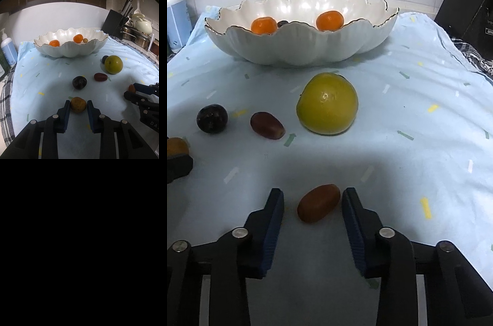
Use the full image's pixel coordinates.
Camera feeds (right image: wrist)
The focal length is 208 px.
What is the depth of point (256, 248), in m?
0.07
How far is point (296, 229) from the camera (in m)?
0.11
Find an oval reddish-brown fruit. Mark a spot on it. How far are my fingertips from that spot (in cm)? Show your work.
Where the fingertips would meet: pixel (314, 194), depth: about 12.9 cm
Oval reddish-brown fruit: pixel (318, 203), depth: about 11.5 cm
Ahead = object depth - fingertip depth = 11.5 - 12.9 = -1.4 cm
Right of the fingertips: about 0.2 cm
Down from the fingertips: about 0.1 cm
Distance = sqrt(ahead^2 + right^2 + down^2) = sqrt((-1.4)^2 + 0.2^2 + 0.1^2) = 1.4 cm
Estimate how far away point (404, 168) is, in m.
0.14
